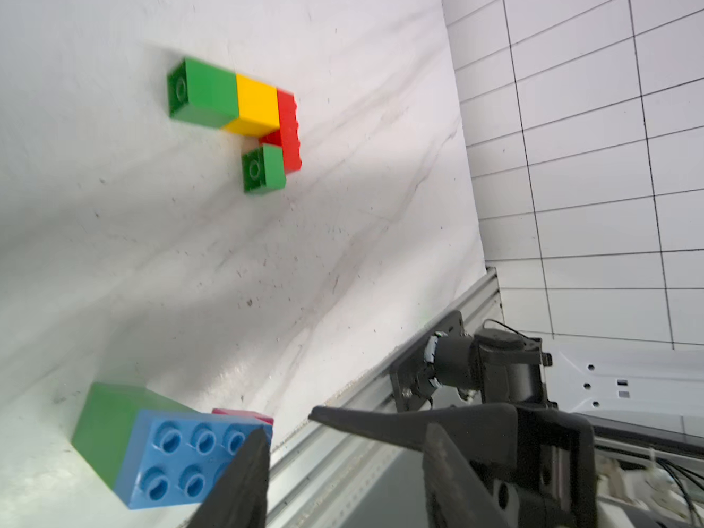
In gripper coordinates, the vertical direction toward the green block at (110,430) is down.
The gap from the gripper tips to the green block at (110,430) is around 144 mm.
